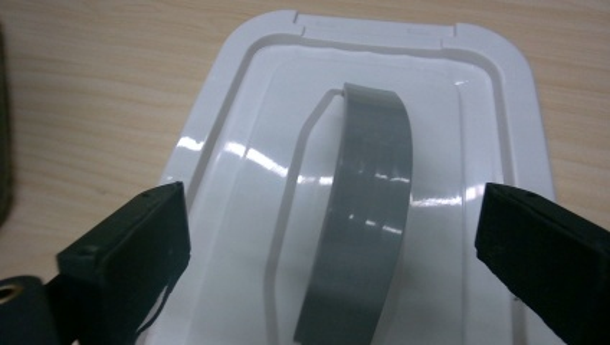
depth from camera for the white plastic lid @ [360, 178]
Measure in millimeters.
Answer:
Close to 102 millimeters.
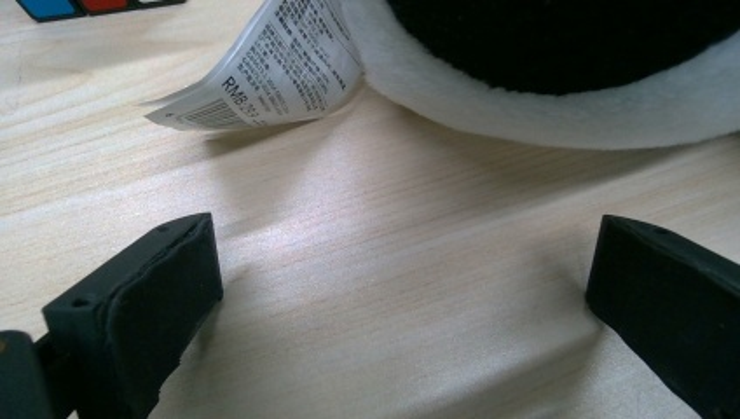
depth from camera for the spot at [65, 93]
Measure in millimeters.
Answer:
Close to 132 millimeters.
